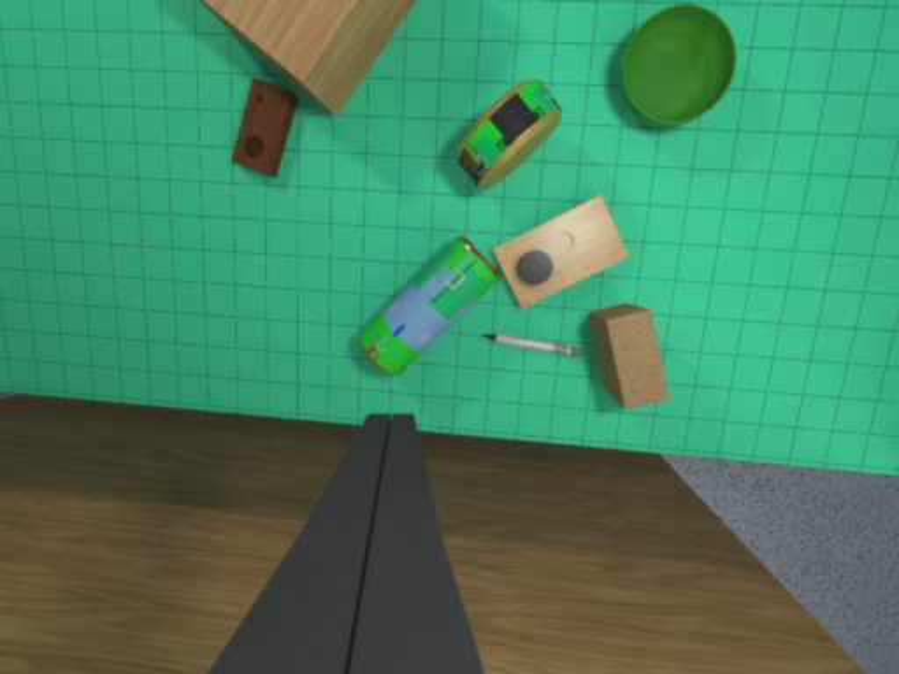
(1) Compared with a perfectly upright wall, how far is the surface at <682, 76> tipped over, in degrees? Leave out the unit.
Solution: 90
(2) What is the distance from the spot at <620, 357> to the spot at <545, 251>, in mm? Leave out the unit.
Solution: 114
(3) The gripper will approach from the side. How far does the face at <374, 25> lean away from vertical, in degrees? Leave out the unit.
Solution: 0
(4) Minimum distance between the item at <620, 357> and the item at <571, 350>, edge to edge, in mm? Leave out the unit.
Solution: 15
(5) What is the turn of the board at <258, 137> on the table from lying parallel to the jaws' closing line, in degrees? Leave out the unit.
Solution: 70
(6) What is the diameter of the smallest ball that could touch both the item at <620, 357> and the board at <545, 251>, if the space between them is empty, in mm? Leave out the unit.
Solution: 31
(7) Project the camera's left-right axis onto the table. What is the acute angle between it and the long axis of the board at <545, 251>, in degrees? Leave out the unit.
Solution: 27
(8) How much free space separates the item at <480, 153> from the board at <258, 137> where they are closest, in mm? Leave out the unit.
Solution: 164
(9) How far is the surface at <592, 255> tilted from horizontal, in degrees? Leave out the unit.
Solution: 0
